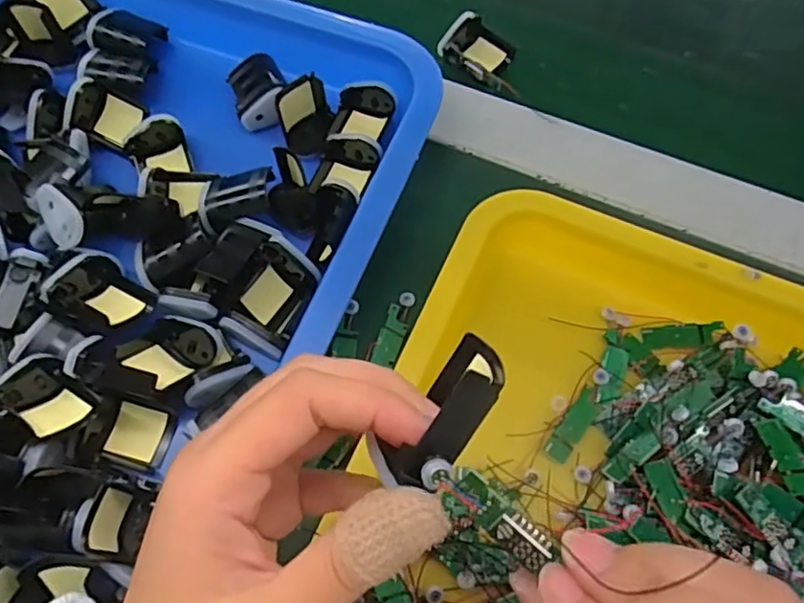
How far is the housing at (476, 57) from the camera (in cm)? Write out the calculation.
Edge pixels: (439, 39), (516, 93)
Actual size ≈ 6.4 cm
Size in the image = √((516 - 439)² + (93 - 39)²) = 94 px
Focal length ≈ 610 px
Distance from the camera = focal length · actual size / size in the image = 610 · 6.4 / 94 = 41.5 cm
